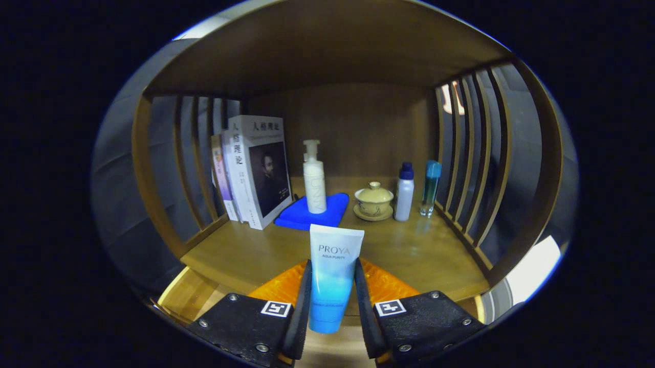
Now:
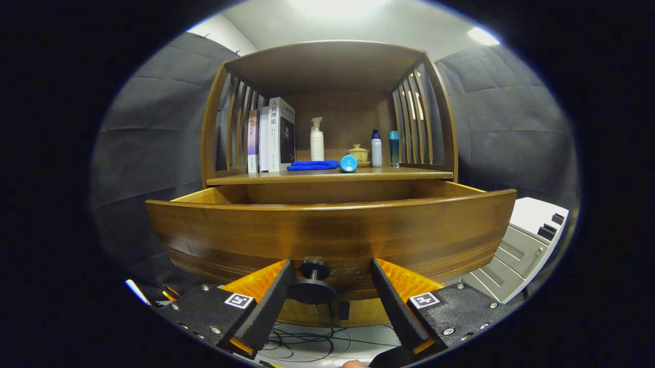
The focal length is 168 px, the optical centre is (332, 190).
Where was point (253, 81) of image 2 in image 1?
[208, 88]
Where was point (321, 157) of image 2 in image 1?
[321, 203]
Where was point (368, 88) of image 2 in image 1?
[398, 80]
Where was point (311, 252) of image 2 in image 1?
out of view
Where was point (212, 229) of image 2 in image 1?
out of view
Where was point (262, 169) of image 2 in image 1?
[244, 221]
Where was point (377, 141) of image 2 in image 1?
[408, 184]
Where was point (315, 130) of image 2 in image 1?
[310, 160]
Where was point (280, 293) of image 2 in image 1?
on the gripper
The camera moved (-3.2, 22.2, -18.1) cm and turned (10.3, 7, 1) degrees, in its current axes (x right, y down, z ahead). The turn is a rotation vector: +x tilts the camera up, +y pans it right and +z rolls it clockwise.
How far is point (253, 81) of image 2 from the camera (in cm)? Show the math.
Same point in image 1: (208, 88)
Lens distortion: too large to triangulate
Estimated depth ~ 40.8 cm
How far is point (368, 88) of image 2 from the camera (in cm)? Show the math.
Same point in image 1: (398, 80)
Lens distortion: too large to triangulate
Estimated depth ~ 53.6 cm
